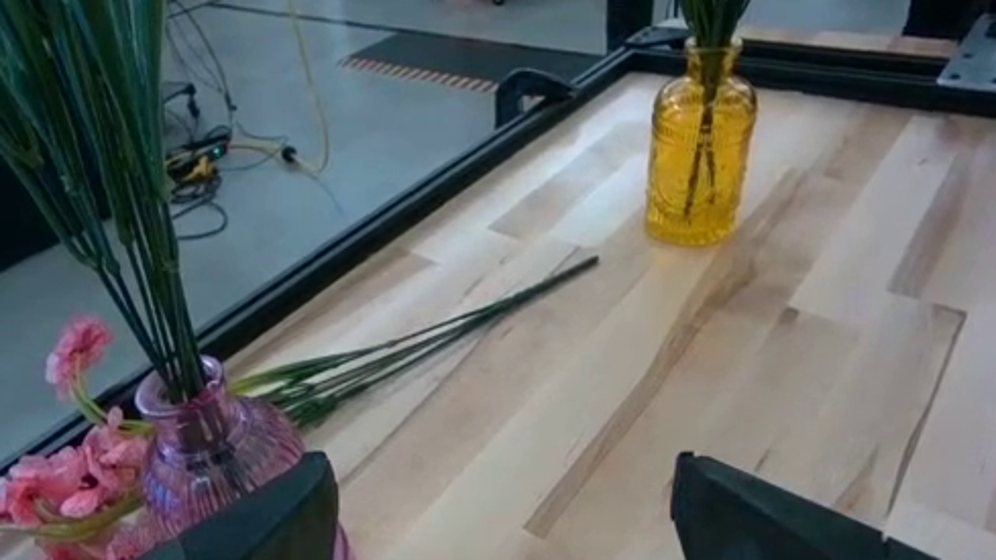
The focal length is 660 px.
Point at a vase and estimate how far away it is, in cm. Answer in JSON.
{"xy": [703, 108], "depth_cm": 41.3}
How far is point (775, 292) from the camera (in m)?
0.414
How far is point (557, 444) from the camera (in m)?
0.345
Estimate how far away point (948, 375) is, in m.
0.347
